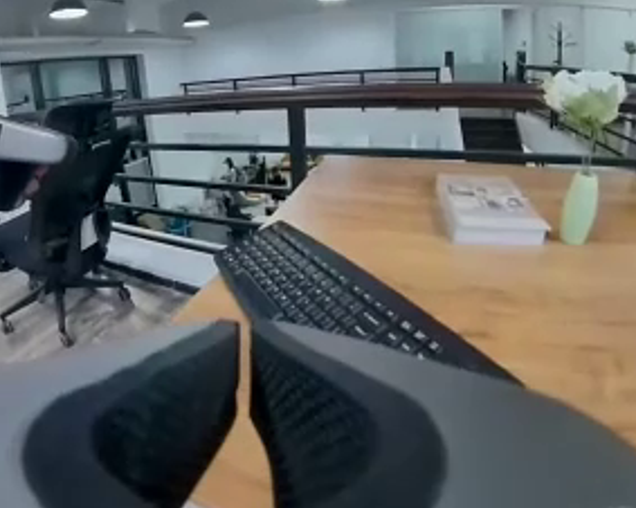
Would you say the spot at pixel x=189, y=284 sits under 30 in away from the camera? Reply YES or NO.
NO
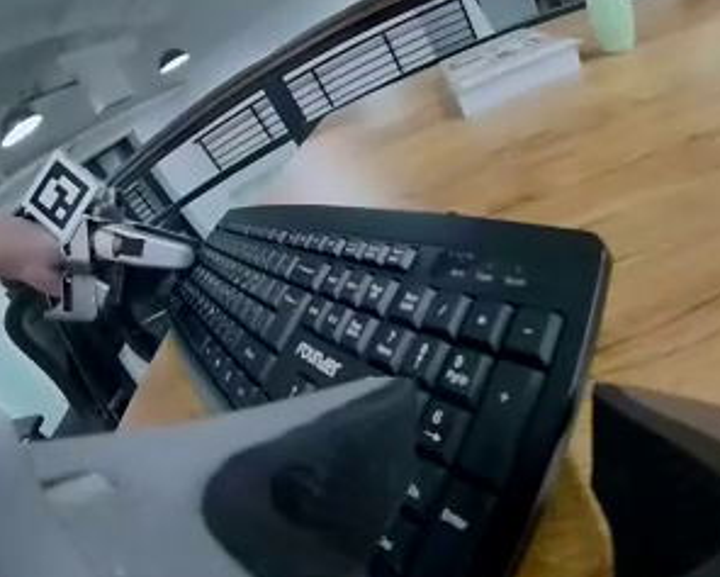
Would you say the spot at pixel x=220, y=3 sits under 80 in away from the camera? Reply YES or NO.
NO
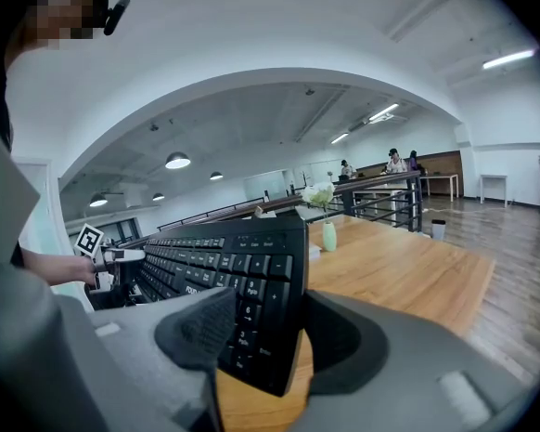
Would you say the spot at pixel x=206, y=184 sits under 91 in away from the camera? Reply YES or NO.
NO
